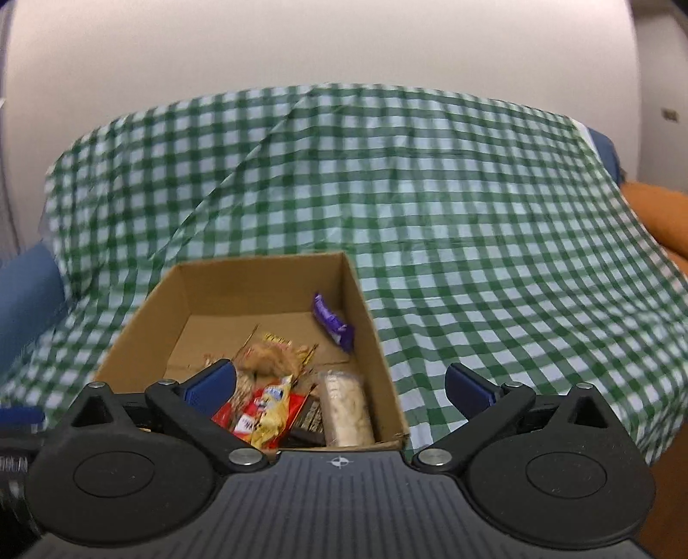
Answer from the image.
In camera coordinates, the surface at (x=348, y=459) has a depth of 57 millimeters.
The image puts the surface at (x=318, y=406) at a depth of 327 millimeters.
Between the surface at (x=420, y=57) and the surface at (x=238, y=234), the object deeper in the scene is the surface at (x=420, y=57).
